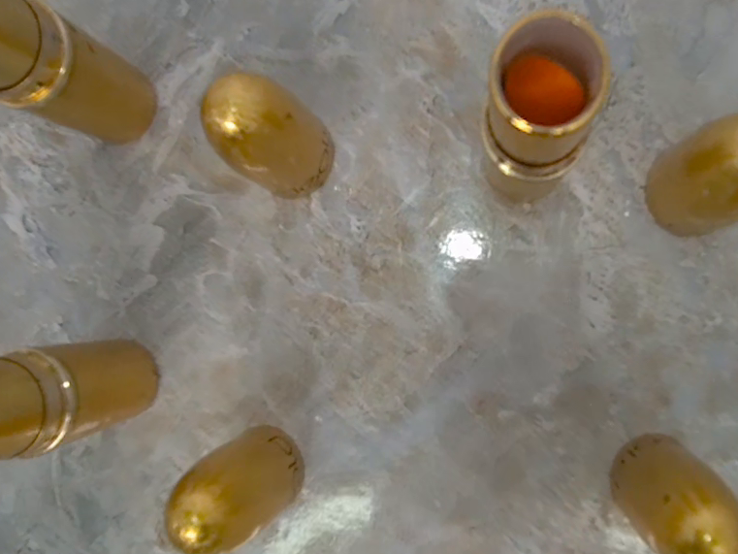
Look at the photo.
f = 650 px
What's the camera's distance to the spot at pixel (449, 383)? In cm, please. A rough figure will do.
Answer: 15
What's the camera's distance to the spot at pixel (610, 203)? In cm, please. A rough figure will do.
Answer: 14
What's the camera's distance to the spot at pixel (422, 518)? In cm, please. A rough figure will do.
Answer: 15
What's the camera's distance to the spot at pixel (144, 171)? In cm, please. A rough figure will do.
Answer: 17
